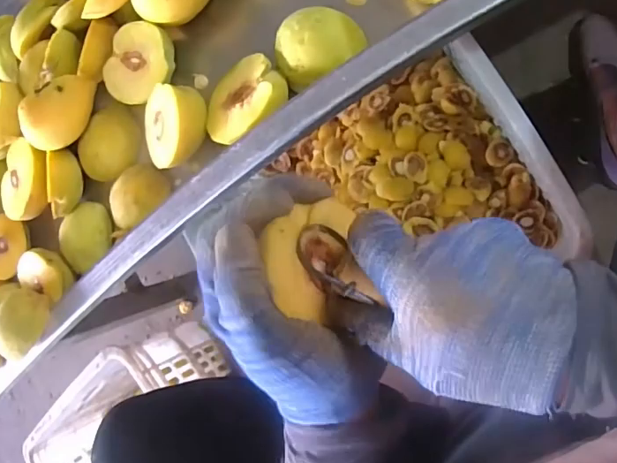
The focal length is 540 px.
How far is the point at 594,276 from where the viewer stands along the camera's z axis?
22.7cm

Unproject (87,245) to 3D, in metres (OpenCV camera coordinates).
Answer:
(-0.198, 0.008, 0.457)

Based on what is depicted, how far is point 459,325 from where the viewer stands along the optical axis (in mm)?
221

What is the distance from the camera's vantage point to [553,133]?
686 millimetres

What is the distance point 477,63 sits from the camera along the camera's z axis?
463mm

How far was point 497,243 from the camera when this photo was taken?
246 millimetres

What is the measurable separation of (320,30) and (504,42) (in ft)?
1.47

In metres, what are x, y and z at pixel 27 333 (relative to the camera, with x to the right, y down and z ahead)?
(-0.247, 0.078, 0.419)

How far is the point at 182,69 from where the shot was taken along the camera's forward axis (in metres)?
0.46

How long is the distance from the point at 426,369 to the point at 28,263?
38.8 cm

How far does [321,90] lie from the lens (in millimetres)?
335

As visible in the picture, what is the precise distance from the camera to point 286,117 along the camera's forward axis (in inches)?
13.65

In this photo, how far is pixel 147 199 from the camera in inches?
16.82

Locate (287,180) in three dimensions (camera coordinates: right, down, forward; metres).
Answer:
(-0.011, -0.026, 0.280)
